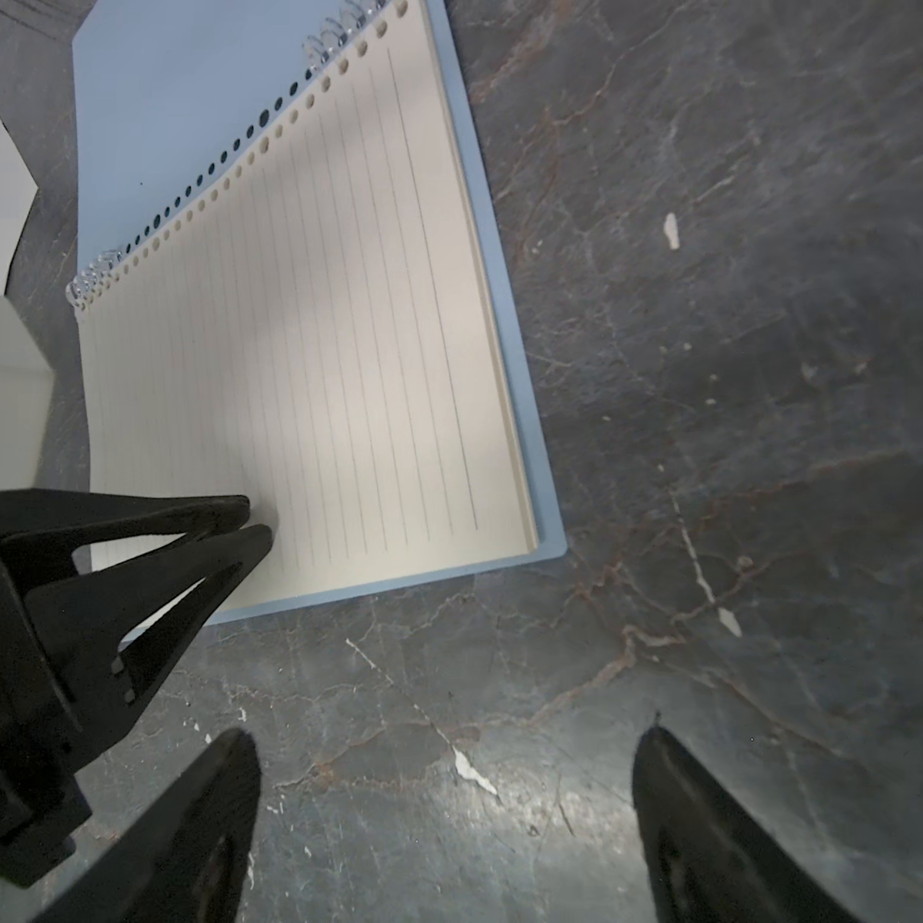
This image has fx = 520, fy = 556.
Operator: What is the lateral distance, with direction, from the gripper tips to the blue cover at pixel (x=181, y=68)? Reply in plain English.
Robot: My estimate is 0.14 m to the left.
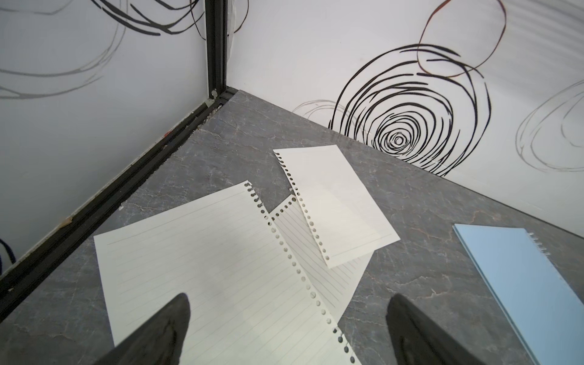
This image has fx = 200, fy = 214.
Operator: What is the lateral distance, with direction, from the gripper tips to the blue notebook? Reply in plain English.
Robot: My estimate is 0.35 m to the right.
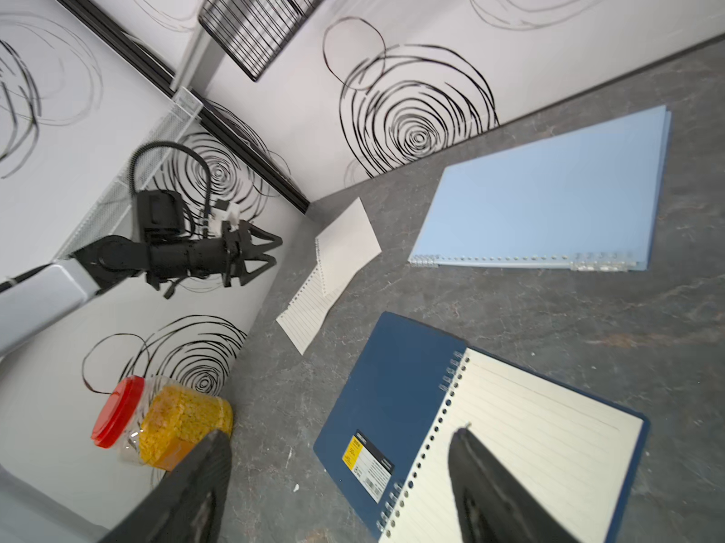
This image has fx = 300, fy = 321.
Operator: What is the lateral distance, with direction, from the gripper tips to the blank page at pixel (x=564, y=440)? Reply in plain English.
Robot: My estimate is 0.18 m to the right.
